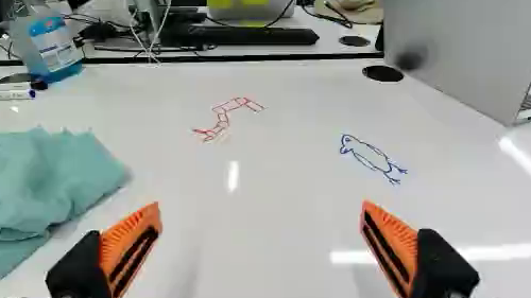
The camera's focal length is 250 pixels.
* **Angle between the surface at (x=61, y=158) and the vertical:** 77°
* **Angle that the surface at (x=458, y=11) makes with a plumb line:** 3°
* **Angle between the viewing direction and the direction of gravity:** 50°
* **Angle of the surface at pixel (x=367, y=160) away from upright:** 90°
